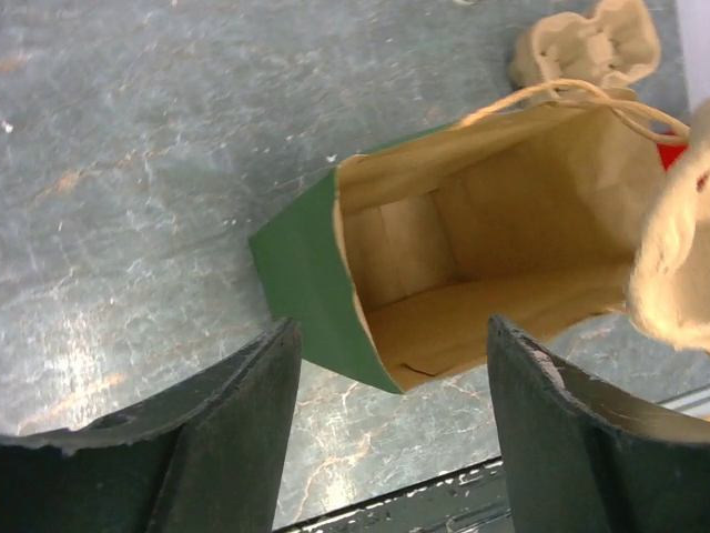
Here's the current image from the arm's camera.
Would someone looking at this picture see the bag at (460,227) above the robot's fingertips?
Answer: yes
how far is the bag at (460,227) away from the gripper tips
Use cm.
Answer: approximately 36.9 cm
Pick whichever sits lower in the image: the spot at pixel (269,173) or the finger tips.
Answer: the finger tips
